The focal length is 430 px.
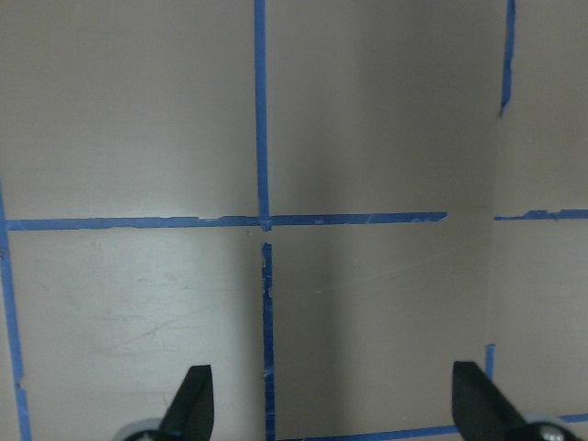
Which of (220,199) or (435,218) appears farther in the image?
(435,218)

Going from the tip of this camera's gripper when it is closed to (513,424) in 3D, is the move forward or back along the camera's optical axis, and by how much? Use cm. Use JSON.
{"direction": "back", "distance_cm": 5.0}

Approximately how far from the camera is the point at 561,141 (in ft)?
1.453

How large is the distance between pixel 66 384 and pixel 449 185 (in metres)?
0.431

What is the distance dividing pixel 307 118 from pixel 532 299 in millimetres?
314

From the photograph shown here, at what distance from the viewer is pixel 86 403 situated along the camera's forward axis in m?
0.423

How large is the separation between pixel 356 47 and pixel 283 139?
110mm

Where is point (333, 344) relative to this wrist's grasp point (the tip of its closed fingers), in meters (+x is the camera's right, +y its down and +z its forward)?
(0.026, 0.071, 0.285)

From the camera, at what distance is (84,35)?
0.374 metres

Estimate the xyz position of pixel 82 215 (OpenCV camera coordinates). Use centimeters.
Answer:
(-19.9, -0.6, 39.6)

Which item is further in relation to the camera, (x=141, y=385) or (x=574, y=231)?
(x=574, y=231)

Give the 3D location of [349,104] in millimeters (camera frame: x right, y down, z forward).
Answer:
(51, -114, 411)

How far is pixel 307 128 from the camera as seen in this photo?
410mm

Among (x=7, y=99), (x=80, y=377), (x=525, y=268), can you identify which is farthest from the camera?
(x=525, y=268)

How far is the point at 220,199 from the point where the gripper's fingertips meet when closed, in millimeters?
275

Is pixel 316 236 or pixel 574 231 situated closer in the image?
pixel 316 236

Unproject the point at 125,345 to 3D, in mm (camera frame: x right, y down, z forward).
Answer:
(-168, 122, 419)

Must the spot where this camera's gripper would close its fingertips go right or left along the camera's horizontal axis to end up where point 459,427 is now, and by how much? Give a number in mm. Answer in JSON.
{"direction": "right", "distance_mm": 42}

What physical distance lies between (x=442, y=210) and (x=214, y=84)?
0.845ft

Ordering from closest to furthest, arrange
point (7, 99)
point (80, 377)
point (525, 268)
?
point (7, 99) < point (80, 377) < point (525, 268)

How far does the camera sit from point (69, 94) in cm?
38.0

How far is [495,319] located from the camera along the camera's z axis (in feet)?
1.521

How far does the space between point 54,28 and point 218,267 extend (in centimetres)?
25.7

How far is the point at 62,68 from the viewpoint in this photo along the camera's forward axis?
37.6 cm

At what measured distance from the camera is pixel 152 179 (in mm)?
399

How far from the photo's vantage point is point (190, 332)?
16.73 inches

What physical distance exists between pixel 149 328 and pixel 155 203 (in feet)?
0.407
